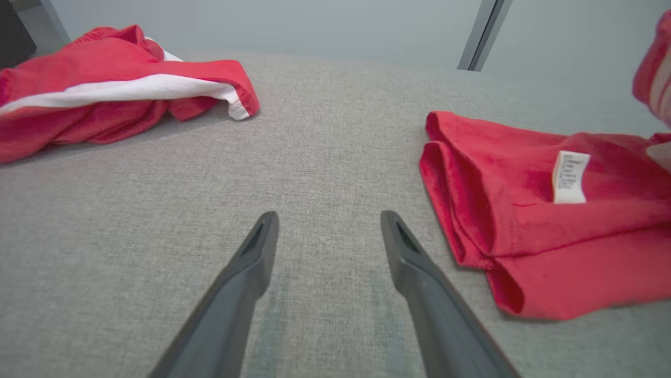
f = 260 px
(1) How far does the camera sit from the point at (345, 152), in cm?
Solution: 19.1 centimetres
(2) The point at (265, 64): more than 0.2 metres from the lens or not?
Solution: yes
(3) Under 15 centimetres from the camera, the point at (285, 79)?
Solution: no
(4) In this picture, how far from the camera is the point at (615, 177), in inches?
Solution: 6.4 inches
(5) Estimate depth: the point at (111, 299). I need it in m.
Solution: 0.117 metres
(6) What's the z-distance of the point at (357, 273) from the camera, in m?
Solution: 0.133 metres
